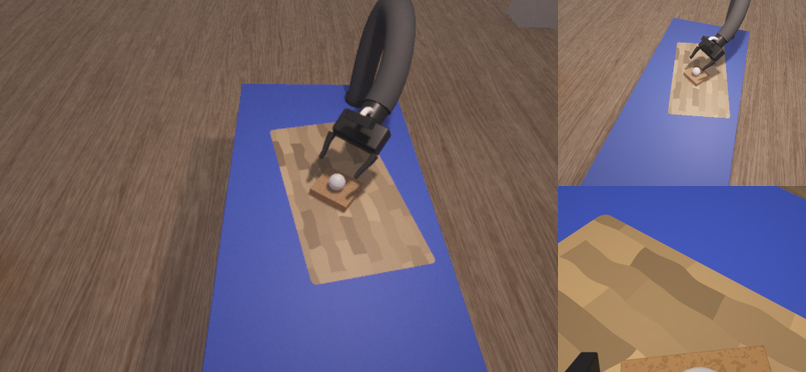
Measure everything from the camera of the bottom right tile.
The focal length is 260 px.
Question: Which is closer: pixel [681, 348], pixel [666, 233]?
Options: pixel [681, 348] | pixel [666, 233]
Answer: pixel [681, 348]

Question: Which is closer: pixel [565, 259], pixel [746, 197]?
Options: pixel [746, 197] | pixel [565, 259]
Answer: pixel [565, 259]

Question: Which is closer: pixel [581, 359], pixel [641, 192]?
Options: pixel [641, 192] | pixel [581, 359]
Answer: pixel [581, 359]

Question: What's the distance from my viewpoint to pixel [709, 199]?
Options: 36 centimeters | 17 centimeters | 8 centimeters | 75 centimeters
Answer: 36 centimeters

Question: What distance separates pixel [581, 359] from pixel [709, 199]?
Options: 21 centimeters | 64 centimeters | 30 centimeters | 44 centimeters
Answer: 30 centimeters

